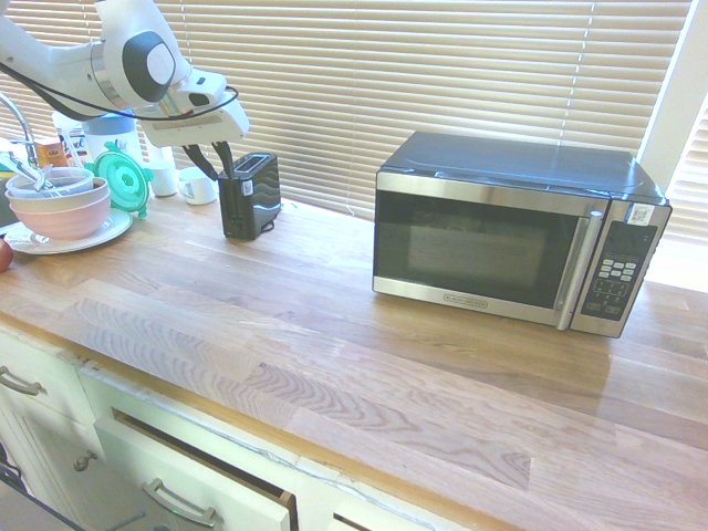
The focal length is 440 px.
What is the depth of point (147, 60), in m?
0.59
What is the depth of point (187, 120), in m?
0.77
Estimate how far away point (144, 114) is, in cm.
77.2
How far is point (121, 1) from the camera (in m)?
0.60
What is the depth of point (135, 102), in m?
0.63
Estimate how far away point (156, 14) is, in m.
0.64
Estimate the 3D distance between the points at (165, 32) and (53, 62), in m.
0.16
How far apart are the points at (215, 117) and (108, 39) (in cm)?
20.0
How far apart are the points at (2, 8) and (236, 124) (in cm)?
35.6
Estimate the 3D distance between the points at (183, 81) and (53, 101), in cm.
18.4
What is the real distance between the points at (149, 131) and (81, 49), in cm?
21.1
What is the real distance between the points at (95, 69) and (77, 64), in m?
0.03
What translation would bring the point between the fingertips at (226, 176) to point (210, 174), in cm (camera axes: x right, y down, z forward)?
-2.7, -0.2, -1.4
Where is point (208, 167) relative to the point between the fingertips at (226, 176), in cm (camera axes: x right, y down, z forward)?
-2.7, -1.2, -2.7
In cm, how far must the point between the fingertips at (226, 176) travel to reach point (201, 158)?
6.1
